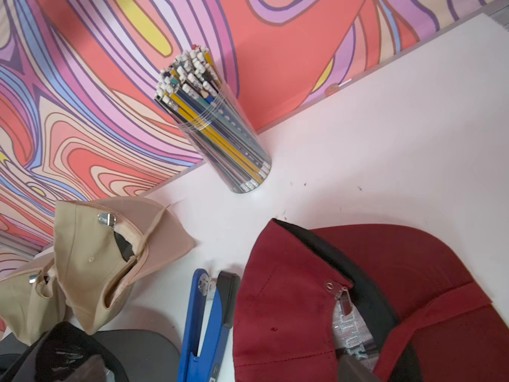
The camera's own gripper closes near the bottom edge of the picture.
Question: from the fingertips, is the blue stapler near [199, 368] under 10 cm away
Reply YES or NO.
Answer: NO

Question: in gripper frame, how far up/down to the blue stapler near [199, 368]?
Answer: down: 19.0 cm

